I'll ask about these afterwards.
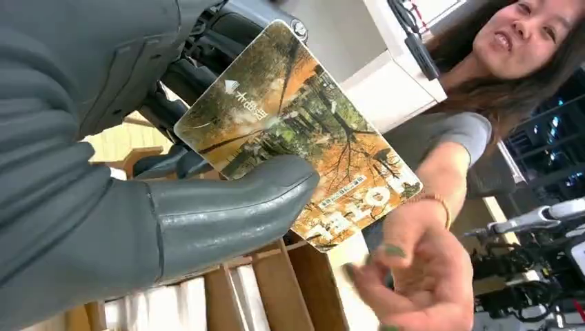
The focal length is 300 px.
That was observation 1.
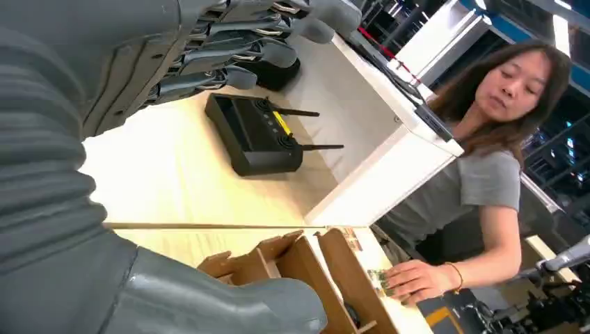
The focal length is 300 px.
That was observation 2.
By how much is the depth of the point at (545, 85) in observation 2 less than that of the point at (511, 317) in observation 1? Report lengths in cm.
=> 86.3 cm
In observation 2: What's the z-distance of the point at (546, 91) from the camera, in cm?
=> 63.0 cm
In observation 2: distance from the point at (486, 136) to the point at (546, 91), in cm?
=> 14.3 cm
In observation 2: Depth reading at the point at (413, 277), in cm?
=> 53.6 cm
